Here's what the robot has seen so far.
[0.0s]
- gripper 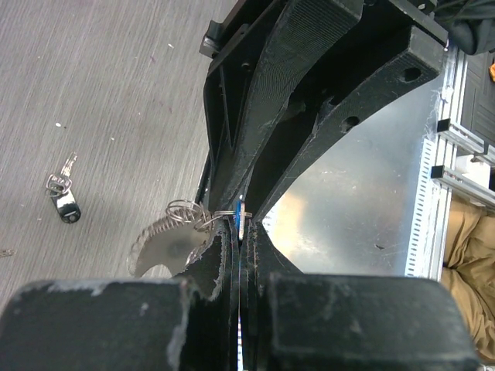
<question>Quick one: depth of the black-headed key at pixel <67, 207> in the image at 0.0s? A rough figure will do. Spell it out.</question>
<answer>fourteen inches</answer>
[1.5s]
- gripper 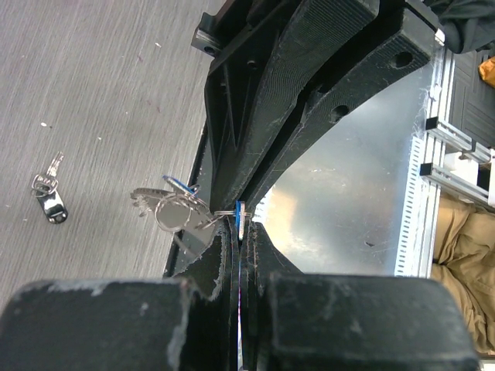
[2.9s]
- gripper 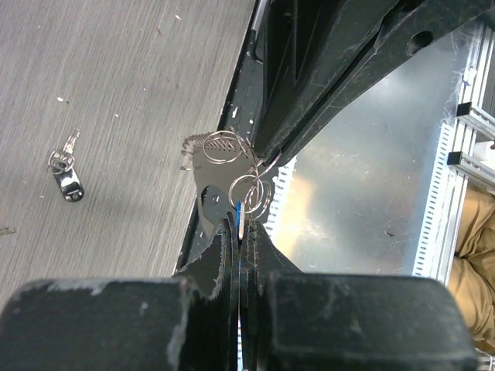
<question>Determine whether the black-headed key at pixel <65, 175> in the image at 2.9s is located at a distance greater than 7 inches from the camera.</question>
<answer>yes</answer>
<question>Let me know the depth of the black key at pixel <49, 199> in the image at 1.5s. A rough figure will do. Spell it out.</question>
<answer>fourteen inches</answer>
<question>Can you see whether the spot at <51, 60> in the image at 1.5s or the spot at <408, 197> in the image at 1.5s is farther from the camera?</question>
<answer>the spot at <408, 197> in the image at 1.5s</answer>
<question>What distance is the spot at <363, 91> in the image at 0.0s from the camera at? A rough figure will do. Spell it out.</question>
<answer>five inches</answer>
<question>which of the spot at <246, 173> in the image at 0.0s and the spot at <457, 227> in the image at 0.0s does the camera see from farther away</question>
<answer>the spot at <457, 227> in the image at 0.0s</answer>
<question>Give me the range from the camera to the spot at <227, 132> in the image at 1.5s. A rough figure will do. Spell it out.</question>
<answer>six inches</answer>
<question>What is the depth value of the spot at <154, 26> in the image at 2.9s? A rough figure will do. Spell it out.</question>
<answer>fifteen inches</answer>
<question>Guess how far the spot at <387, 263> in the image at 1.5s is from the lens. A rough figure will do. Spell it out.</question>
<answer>twenty-five inches</answer>
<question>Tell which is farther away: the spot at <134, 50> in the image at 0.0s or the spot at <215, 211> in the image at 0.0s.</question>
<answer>the spot at <134, 50> in the image at 0.0s</answer>
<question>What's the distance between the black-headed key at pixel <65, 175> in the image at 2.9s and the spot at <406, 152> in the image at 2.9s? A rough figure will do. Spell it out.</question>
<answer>twenty-three inches</answer>
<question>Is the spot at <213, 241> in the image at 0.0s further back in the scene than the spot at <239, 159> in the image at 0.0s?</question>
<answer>no</answer>
